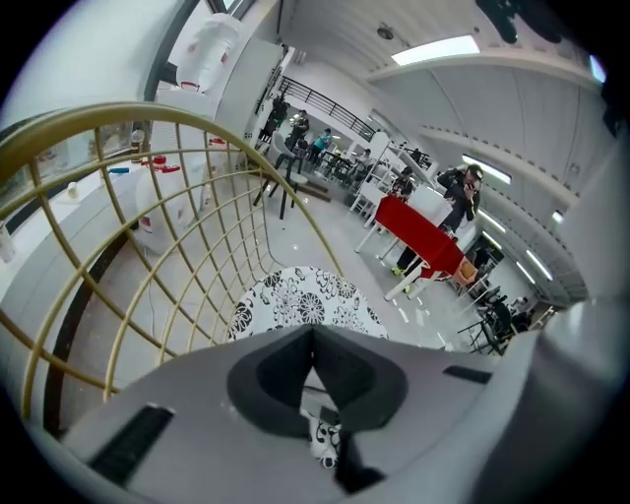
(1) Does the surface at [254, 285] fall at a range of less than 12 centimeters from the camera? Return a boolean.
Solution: False
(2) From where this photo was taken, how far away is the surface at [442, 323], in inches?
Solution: Approx. 60.1 inches
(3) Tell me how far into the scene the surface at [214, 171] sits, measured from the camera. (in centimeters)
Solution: Approx. 133.7 centimeters
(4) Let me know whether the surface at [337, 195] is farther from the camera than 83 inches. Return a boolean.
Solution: True
